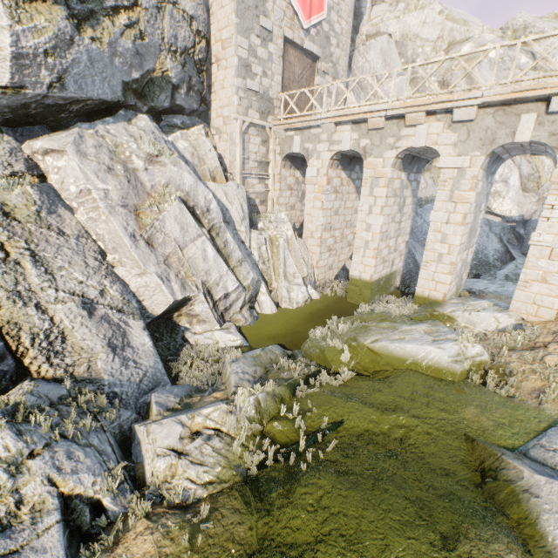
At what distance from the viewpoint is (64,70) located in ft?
25.5

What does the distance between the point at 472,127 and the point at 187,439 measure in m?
12.1

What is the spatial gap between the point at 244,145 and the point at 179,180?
4.98 m

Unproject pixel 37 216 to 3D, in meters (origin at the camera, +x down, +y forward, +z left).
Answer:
(-1.69, 7.55, 6.52)

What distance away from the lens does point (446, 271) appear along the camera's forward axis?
1053 centimetres

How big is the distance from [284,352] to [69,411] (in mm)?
5747

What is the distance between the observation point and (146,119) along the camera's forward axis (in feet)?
34.0

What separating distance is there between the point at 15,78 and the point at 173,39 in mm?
6672

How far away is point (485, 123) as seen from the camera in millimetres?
8906

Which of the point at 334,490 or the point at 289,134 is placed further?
the point at 289,134

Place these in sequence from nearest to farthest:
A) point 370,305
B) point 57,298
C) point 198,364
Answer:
1. point 57,298
2. point 198,364
3. point 370,305

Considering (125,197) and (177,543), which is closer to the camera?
(177,543)

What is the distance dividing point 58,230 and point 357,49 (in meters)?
23.5

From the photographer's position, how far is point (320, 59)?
15.9 meters

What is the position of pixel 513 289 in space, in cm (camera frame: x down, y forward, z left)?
(48, 1227, -1030)

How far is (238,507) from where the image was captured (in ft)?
14.4

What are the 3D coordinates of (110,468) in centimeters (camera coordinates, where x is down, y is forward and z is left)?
(346, 509, 308)

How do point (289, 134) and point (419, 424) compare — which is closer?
point (419, 424)

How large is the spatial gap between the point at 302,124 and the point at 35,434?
13992 millimetres

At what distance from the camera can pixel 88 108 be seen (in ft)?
29.8

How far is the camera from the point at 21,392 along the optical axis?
5.27 meters

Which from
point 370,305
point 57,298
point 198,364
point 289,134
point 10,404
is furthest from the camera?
point 289,134

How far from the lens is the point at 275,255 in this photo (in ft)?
45.0
